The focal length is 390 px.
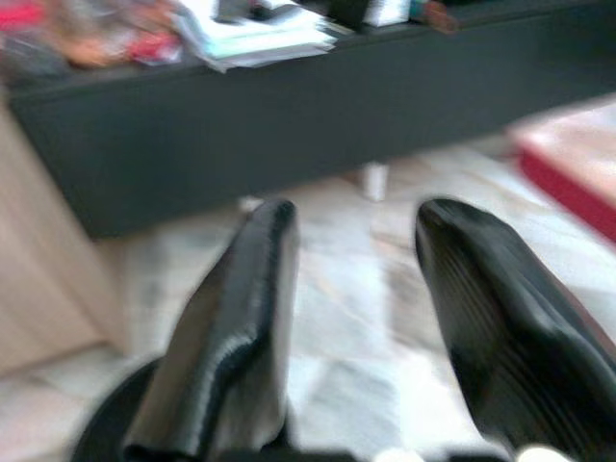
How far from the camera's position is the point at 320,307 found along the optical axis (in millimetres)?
918

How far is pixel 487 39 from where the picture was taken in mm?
858

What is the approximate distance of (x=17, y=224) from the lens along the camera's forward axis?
0.573 meters

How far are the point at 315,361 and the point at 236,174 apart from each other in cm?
43.5

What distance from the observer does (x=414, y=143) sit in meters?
0.964

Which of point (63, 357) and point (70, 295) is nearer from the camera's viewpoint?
point (70, 295)

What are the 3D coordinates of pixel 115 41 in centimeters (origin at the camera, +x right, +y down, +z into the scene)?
(-34.7, -32.6, 70.6)

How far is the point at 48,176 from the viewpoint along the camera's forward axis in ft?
2.307

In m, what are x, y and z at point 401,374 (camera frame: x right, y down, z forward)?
(0.193, 0.310, 0.793)

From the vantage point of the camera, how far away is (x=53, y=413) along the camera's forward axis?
2.588ft

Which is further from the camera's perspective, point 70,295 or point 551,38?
point 551,38

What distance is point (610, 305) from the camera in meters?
0.865

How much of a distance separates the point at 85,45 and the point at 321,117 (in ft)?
1.503

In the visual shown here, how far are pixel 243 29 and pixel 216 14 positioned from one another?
6.8cm

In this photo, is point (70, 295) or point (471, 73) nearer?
point (70, 295)

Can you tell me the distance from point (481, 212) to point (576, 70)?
1208 millimetres

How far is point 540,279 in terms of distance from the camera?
0.061 m

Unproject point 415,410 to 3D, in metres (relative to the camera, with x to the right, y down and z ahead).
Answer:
(0.207, 0.359, 0.743)

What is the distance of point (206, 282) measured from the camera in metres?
0.065

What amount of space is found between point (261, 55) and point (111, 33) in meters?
0.282

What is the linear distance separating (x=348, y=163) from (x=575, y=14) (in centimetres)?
61.4
